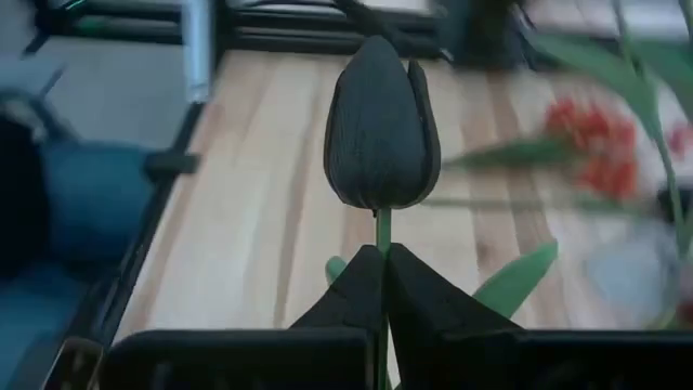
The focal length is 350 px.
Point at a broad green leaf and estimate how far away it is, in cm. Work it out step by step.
Pixel: (543, 150)
Edge pixels: (461, 156), (571, 148)
Span in pixels = sqrt((571 - 461)^2 + (156 - 148)^2) = 110 px
Actual span ≈ 11.5 cm
Distance from the camera = focal length * actual span / span in pixels = 350 * 11.5 / 110 = 36.6 cm
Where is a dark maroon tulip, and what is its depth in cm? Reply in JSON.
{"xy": [381, 137], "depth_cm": 9.7}
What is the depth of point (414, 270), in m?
0.085
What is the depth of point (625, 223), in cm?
36.5
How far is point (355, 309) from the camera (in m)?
0.066
